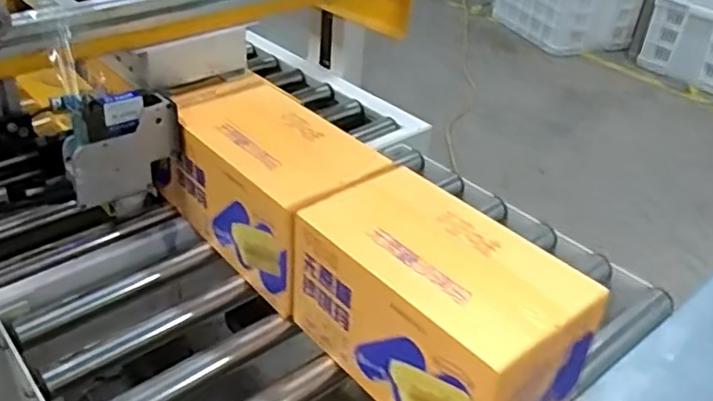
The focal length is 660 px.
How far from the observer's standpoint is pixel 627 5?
2.580 meters

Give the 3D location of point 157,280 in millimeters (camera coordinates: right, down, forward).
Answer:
(-219, 88, 708)

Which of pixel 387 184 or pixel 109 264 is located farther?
pixel 109 264

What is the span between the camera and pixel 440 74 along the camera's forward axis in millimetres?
2051

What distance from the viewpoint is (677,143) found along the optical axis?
2.222 metres

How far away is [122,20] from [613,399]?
23.34 inches

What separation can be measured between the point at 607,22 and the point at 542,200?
3.935ft

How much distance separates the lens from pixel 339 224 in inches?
21.51

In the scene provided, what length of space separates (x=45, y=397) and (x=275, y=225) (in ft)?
0.822

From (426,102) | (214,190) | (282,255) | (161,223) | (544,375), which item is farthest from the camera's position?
(426,102)

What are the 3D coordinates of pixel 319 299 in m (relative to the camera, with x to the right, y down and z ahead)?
(-0.034, 0.086, 0.581)

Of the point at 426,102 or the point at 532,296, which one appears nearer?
the point at 532,296

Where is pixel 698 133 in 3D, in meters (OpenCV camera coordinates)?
(1.152, -0.228, 2.318)

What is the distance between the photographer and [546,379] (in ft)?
1.652

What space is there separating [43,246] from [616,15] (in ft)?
8.072

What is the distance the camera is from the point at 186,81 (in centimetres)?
71.6

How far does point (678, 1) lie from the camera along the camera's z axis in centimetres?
240.3

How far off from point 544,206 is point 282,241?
1.300 meters

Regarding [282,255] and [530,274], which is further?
[282,255]

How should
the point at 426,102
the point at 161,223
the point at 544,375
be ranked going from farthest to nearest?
the point at 426,102 > the point at 161,223 > the point at 544,375

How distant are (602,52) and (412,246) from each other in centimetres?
247.4

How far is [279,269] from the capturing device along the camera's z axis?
0.604m

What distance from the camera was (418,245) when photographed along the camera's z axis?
53.5cm
